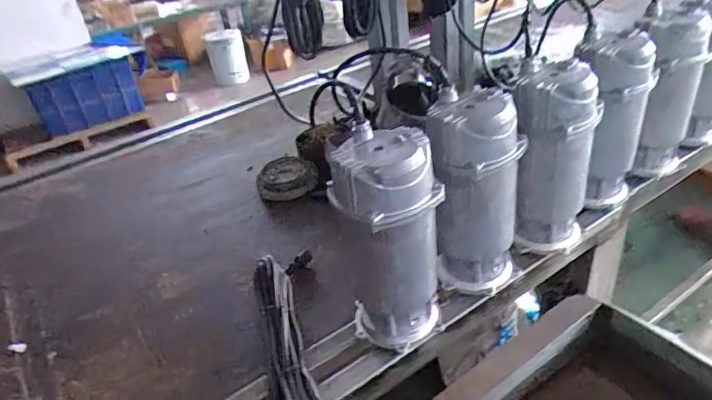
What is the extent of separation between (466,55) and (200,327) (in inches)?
32.08

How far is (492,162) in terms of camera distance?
2.247 ft

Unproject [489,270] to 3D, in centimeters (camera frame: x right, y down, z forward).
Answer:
(21.2, 11.3, 82.4)

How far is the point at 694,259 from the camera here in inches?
79.38

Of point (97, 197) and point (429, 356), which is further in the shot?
point (97, 197)

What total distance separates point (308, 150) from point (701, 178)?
1.866m

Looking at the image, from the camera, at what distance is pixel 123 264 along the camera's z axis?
1058 millimetres

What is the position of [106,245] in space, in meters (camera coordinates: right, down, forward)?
(-0.565, 0.103, 1.166)

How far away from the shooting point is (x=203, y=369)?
2.563 ft

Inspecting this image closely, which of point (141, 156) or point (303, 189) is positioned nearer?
point (303, 189)

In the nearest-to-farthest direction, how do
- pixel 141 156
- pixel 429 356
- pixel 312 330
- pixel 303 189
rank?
pixel 429 356, pixel 312 330, pixel 303 189, pixel 141 156

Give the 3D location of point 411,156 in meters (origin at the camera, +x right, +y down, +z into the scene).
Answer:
(0.064, -0.050, 0.602)

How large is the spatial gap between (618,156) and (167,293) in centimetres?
84.6

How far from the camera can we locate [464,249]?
30.56 inches

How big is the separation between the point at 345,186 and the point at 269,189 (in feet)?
1.984

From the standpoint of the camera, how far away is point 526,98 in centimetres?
75.3

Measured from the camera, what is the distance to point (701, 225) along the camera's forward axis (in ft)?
7.005

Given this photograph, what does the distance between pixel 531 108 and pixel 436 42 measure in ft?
1.325

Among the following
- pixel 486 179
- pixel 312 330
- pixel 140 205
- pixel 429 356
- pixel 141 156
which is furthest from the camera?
pixel 141 156

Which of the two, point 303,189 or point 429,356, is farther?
point 303,189

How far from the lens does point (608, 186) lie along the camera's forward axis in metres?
0.939

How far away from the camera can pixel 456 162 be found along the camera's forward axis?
692 mm

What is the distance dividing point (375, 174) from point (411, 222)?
78 mm
